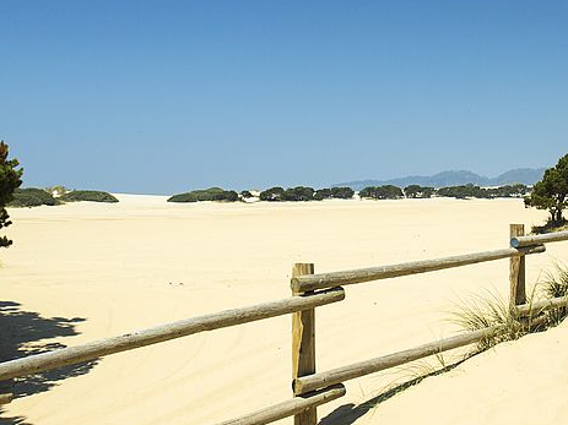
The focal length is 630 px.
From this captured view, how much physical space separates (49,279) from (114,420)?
8432 mm

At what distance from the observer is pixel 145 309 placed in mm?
11612

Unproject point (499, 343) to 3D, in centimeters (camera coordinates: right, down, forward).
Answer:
(217, 132, 612)

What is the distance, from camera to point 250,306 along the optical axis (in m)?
4.61

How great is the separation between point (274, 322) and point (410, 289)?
3143mm

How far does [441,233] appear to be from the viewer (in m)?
24.4

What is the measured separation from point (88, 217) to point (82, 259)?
48.6 ft

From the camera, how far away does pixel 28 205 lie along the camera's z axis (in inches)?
1581

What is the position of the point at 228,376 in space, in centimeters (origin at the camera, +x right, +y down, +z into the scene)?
(-64, 200, 784)

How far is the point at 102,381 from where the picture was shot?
8206 millimetres

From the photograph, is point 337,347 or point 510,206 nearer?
point 337,347

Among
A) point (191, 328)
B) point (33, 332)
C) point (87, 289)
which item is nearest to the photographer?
point (191, 328)

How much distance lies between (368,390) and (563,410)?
2029 millimetres

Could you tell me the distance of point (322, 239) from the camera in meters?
23.7

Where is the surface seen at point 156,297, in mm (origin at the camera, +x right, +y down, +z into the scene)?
(-2399, 1628, 12598)

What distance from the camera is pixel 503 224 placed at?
1062 inches

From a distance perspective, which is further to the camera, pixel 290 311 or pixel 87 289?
pixel 87 289

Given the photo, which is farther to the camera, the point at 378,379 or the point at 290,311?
the point at 378,379

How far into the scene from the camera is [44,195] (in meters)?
42.8

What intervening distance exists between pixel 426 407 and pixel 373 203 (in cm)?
4141

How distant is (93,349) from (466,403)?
116 inches

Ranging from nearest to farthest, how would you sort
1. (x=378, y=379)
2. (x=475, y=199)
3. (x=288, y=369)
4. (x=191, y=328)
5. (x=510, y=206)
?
1. (x=191, y=328)
2. (x=378, y=379)
3. (x=288, y=369)
4. (x=510, y=206)
5. (x=475, y=199)

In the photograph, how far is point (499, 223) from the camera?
90.3 feet
